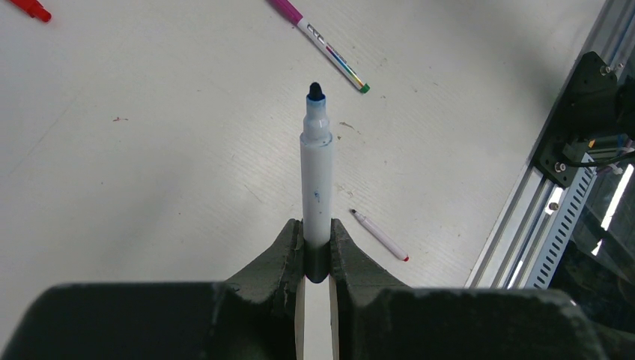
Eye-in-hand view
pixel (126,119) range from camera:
282 millimeters
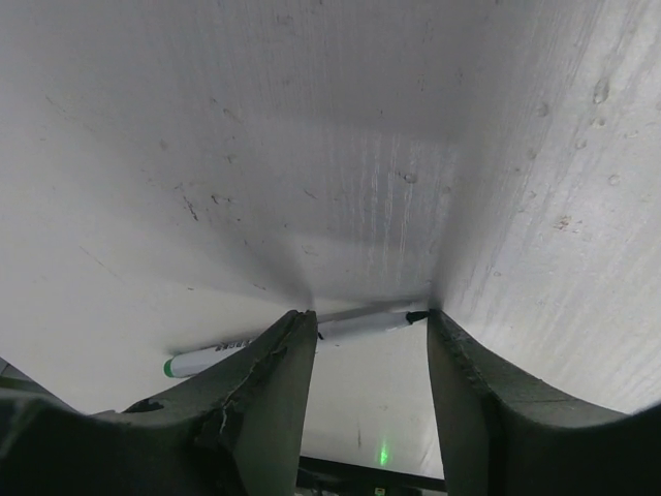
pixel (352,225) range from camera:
118 millimeters
